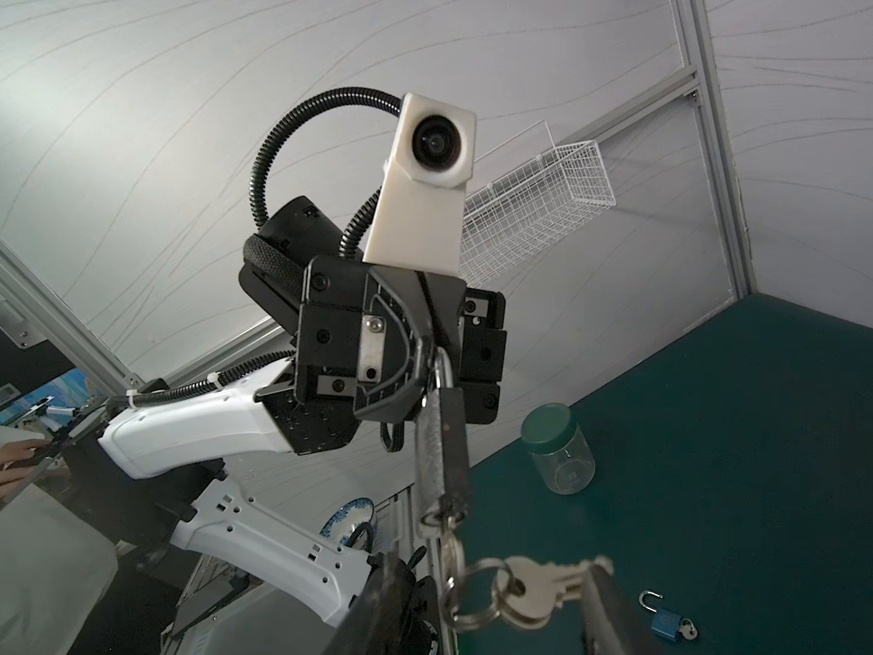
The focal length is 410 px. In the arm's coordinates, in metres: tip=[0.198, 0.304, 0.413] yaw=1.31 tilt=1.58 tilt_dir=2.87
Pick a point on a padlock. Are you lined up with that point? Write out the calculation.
Padlock: pixel (442, 438)
Where the gripper would land if lowered vertically: below the picture
Offset right in the picture ≈ -0.001 m
Offset up in the picture ≈ 0.023 m
Picture right, in the arm's axes = (cos(yaw), sin(yaw)) = (cos(1.31), sin(1.31)) = (0.258, 0.966)
Picture up, in the arm's axes = (-sin(yaw), cos(yaw)) = (-0.966, 0.258)
Move = offset right × picture right + offset up × picture up = -0.001 × (0.258, 0.966) + 0.023 × (-0.966, 0.258) = (-0.022, 0.005) m
Target = tip + move = (0.198, 0.304) + (-0.022, 0.005) = (0.176, 0.309) m
Distance to move = √((-0.022)² + 0.005²) = 0.023 m
Lined up (within 0.02 m)? 0.023 ≥ 0.02, so no
